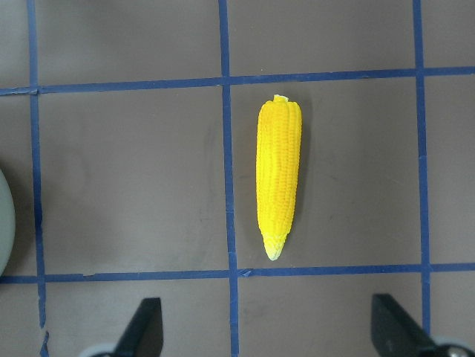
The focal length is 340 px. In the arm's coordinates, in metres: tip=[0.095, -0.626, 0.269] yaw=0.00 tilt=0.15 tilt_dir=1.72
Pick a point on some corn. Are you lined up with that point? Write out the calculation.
Corn: at (279, 126)
Where the gripper would land: (256, 235)
Error right in the image: about 0.027 m
Error up in the image: about 0.125 m
Image right, in the arm's axes = (cos(yaw), sin(yaw)) = (cos(0.00), sin(0.00)) = (1.000, 0.000)
Image up, in the arm's axes = (-sin(yaw), cos(yaw)) = (0.000, 1.000)
Move = error right * image right + error up * image up = 0.027 * (1.000, 0.000) + 0.125 * (0.000, 1.000) = (0.027, 0.125) m
New position = tip + move = (0.095, -0.626) + (0.027, 0.125) = (0.122, -0.501) m
Distance to move = sqrt(0.027^2 + 0.125^2) = 0.128 m
Lined up (within 0.02 m)? 0.128 >= 0.02, so no
